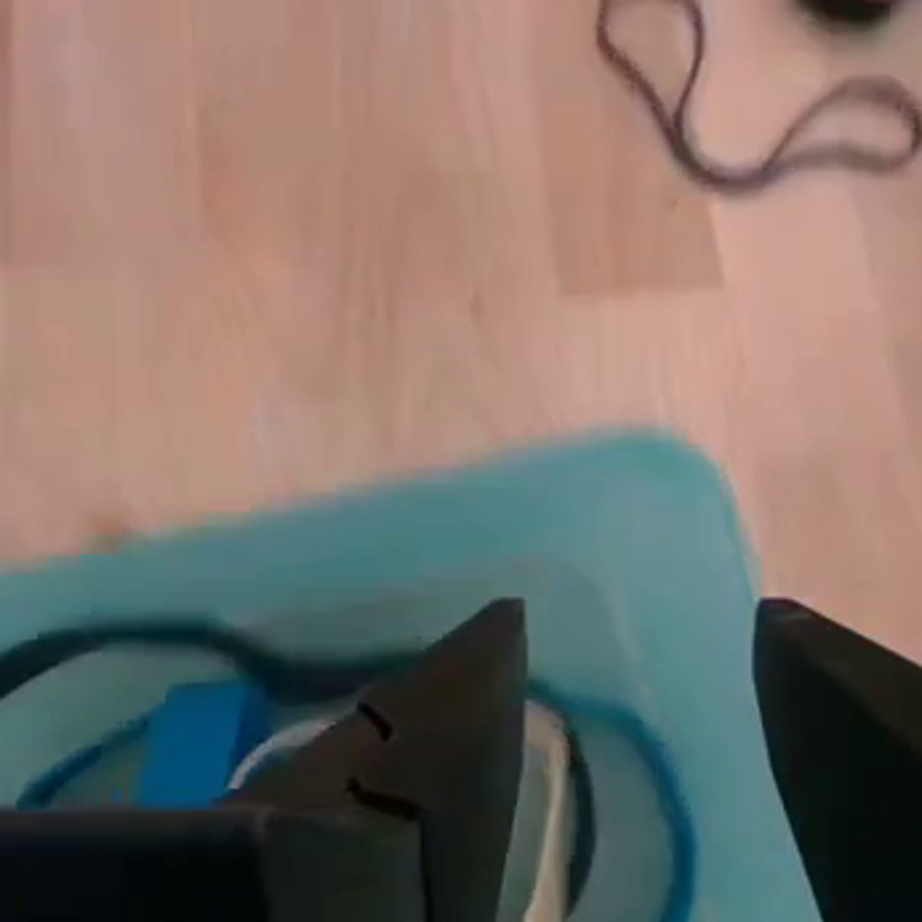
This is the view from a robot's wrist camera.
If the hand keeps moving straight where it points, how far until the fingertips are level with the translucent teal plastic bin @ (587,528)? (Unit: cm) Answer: 10.7
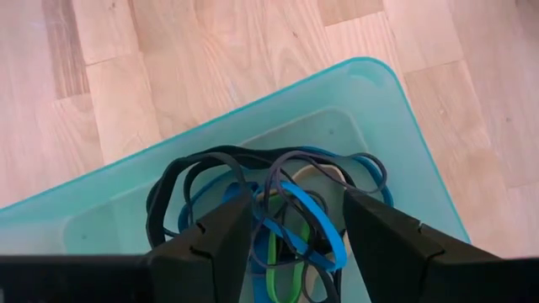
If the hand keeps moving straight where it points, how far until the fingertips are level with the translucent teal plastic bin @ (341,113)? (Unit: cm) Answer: 10.5
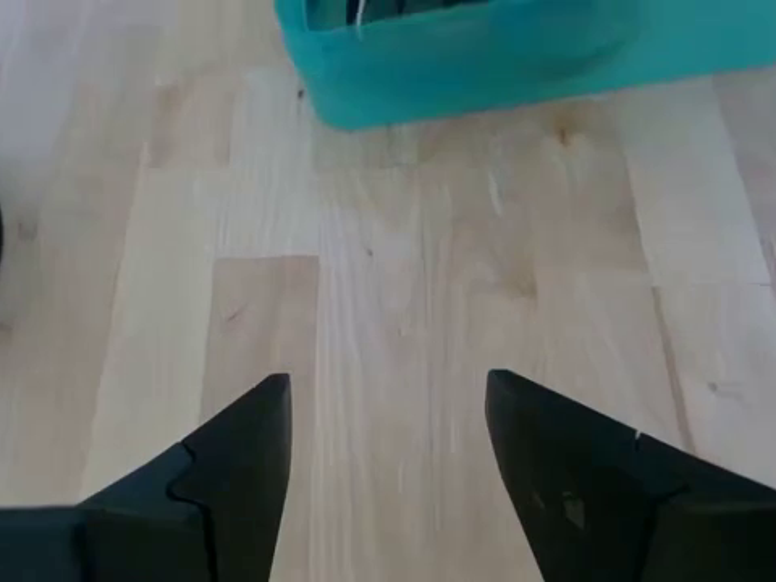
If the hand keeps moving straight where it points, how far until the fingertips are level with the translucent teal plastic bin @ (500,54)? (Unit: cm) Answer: 14.8
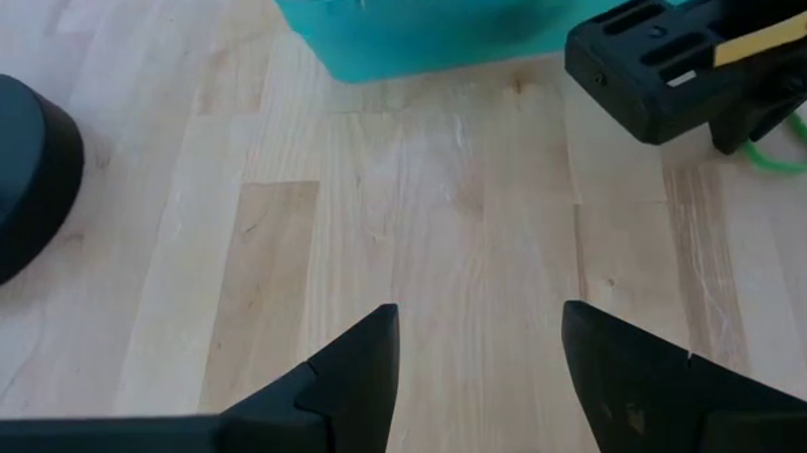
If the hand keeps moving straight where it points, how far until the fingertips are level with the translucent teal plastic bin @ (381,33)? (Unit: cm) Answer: 16.5
